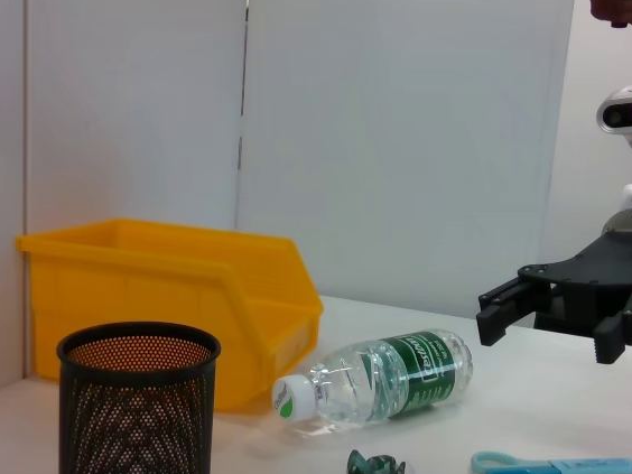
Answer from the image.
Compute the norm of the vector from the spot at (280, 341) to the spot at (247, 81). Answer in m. 0.491 m
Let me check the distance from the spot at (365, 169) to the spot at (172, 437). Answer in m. 0.597 m
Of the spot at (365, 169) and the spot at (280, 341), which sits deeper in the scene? the spot at (365, 169)
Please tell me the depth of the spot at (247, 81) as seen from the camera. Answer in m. 0.912 m
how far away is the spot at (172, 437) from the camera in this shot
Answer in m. 0.340 m
